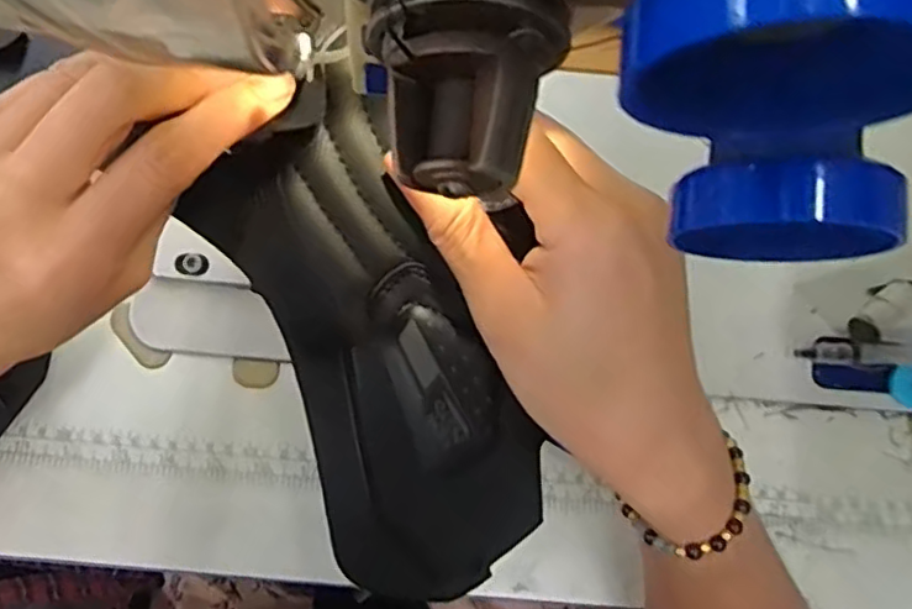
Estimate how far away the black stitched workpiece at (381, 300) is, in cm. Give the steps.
Opposite edges: (238, 142), (483, 582)
Actual size ≈ 16.0 cm
Apparent size = √((483 − 238)² + (582 − 142)²) = 504 px
Focal length ≈ 750 px
Depth = focal length × actual size ÷ apparent size = 750 × 16.0 ÷ 504 = 23.8 cm
